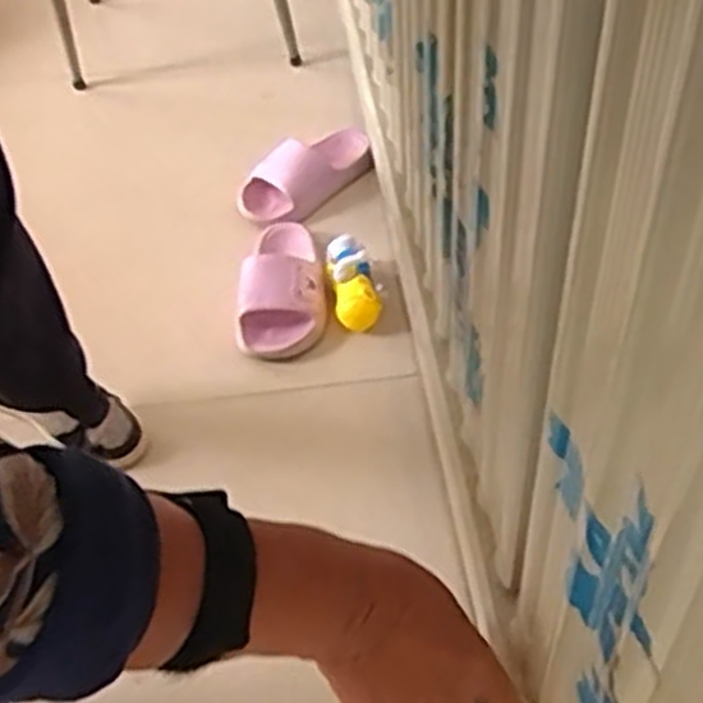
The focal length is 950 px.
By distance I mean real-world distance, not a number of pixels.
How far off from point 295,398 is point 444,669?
2.438ft

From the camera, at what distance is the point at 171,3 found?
5.775 ft

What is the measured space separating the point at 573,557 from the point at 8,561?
20.0cm

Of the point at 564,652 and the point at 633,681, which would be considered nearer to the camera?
the point at 633,681

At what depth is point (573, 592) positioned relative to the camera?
1.188 feet

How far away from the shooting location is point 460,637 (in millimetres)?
421

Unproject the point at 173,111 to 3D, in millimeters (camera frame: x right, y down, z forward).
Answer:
(-282, -379, 1532)

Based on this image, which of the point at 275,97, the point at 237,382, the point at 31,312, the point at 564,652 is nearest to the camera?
the point at 564,652

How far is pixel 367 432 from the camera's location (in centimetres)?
109.2

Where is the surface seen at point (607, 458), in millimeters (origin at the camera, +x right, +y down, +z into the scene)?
(83, 35, 305)

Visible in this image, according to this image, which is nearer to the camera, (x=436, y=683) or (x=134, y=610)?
(x=134, y=610)

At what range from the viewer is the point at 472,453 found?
57.9 cm

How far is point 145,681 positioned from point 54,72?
1037mm

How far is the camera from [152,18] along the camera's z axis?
1745mm

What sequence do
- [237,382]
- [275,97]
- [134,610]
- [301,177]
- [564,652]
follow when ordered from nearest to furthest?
[134,610]
[564,652]
[237,382]
[301,177]
[275,97]

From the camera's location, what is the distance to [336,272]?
45.94 inches

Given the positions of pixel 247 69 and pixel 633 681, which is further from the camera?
pixel 247 69

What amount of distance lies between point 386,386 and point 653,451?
33.82 inches

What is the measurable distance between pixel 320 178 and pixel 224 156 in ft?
0.75

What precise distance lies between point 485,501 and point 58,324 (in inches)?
21.85

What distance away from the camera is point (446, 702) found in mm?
409

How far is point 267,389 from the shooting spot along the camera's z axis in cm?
115.5

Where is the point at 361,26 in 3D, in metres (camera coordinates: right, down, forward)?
(0.010, -0.316, 0.936)
